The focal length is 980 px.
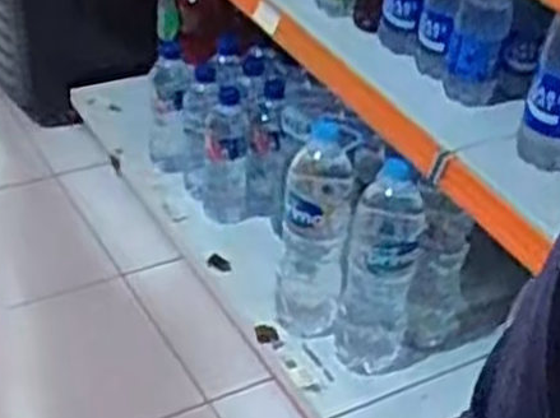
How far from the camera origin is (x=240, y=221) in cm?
155.3

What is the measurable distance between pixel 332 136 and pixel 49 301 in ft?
1.80

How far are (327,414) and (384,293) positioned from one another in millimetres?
173

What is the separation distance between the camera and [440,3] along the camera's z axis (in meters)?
1.11

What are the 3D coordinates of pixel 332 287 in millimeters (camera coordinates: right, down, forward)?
(72, 107, 1338)

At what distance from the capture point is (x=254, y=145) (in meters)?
1.50

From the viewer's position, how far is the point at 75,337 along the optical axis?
5.095 ft

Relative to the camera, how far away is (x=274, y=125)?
1465 mm

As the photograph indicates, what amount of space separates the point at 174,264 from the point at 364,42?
0.53 m

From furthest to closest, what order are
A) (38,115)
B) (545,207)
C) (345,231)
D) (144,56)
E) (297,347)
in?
(144,56) > (38,115) > (297,347) > (345,231) > (545,207)

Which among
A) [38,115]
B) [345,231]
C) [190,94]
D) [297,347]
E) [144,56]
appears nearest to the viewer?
[345,231]

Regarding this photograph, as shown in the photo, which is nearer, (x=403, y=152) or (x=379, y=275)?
(x=379, y=275)

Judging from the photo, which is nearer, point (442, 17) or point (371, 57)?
point (442, 17)

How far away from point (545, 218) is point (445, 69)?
0.20 m

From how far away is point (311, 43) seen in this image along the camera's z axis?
1.26 m

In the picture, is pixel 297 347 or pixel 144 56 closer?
pixel 297 347

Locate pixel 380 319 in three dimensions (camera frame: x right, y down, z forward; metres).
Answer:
(0.135, 0.148, 1.312)

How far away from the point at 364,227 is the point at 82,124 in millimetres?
796

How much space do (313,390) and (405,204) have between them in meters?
0.29

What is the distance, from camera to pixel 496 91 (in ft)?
3.67

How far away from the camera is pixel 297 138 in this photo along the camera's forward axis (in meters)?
1.43

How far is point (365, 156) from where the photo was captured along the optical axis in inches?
49.39

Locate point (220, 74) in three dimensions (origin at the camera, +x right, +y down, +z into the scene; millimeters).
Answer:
(-91, -204, 1499)
